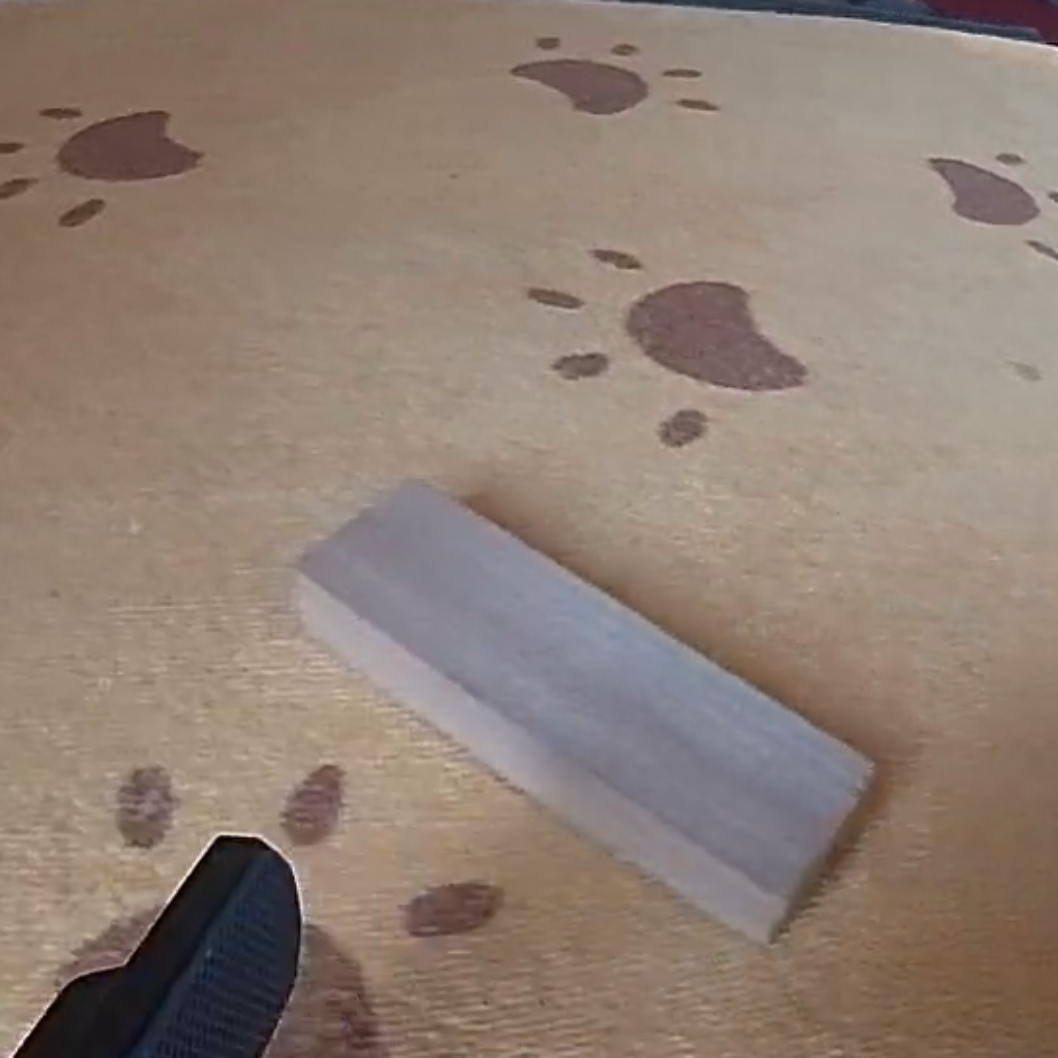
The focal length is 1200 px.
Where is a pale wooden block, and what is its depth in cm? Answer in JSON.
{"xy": [655, 752], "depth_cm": 16.8}
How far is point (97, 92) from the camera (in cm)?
30.7
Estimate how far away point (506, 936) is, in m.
0.157
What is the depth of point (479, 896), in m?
0.161
